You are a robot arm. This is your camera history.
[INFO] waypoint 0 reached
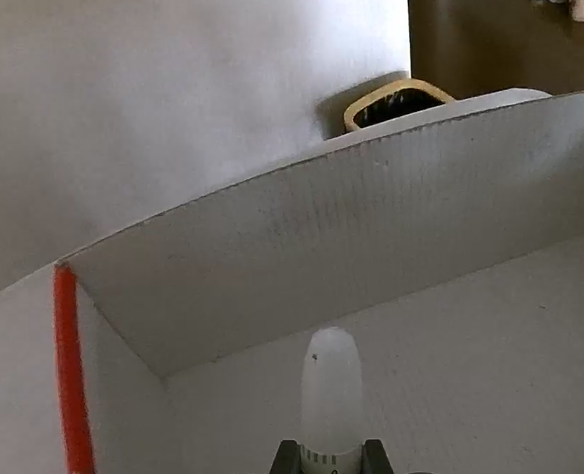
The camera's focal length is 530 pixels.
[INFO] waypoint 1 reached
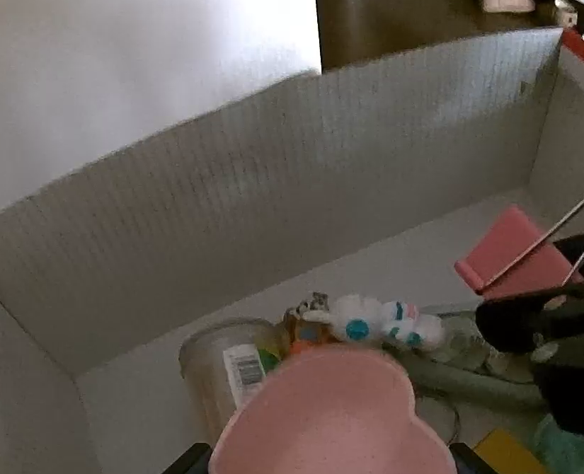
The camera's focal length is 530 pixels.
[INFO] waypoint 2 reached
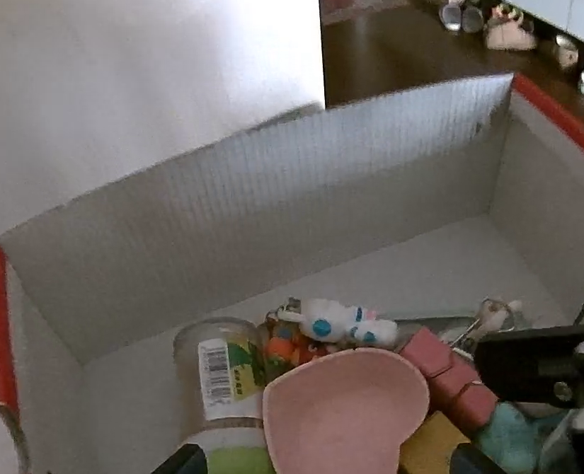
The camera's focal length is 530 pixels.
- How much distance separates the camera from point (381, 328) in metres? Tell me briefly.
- Looks like 0.228 m.
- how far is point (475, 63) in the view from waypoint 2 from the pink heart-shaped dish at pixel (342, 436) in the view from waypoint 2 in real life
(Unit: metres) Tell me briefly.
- Roughly 1.972 m in a straight line.
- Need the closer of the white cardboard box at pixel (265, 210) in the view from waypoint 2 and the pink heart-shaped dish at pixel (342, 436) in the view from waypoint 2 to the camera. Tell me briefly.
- the pink heart-shaped dish
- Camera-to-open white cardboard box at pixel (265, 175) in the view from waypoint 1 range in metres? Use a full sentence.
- The camera is 0.204 m from the open white cardboard box at pixel (265, 175) in the view from waypoint 1.
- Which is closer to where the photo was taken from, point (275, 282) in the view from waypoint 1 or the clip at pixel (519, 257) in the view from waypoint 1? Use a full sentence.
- The clip at pixel (519, 257) in the view from waypoint 1 is closest.
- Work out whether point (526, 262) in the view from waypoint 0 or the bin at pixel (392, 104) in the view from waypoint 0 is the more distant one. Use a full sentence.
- My answer is the bin at pixel (392, 104) in the view from waypoint 0.
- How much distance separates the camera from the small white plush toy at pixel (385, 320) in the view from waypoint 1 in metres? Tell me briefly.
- Depth: 0.192 m.
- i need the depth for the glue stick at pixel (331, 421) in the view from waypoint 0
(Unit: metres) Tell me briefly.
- Its depth is about 0.114 m.
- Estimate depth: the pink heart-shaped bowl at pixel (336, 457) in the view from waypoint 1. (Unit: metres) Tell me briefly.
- About 0.136 m.
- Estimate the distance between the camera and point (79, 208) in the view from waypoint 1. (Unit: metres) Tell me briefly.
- Its depth is about 0.176 m.
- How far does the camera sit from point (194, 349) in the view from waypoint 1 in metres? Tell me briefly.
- That's 0.196 m.
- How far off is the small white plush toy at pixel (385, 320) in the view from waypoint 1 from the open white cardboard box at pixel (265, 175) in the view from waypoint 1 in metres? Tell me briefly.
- Just about 0.072 m.
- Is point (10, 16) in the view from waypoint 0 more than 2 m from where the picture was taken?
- No
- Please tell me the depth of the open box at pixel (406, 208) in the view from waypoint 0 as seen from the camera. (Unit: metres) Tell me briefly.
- About 0.196 m.
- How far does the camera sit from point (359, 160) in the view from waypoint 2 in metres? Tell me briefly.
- That's 0.256 m.
